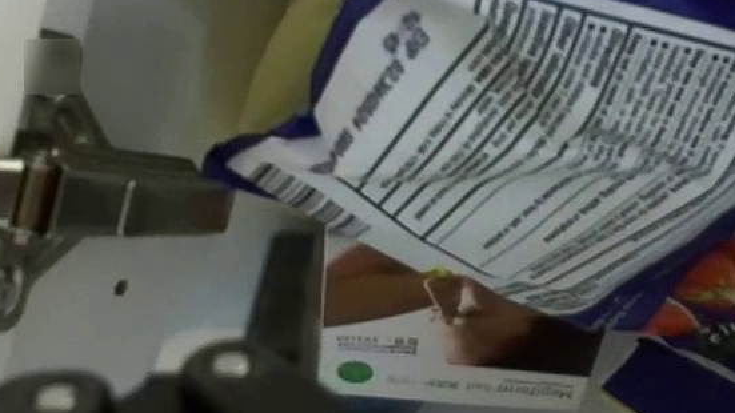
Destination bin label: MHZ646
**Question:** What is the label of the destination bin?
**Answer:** The destination bin's label is MHZ646.

**Question:** From where the camera sits, does the surface at column 363, row 27 lie nearer than the white photo box @ column 455, row 327? True or false?
**Answer:** true

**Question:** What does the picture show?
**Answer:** It shows a crinkled blue and white package covered in printed text, near a white box with a photo and a green dot on it, with metal and black gripper parts at the left and bottom.

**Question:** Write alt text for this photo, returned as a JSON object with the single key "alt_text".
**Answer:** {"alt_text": "A crinkled blue and white package with printed text above a white box with a photo on it, seen beside metal gripper parts."}

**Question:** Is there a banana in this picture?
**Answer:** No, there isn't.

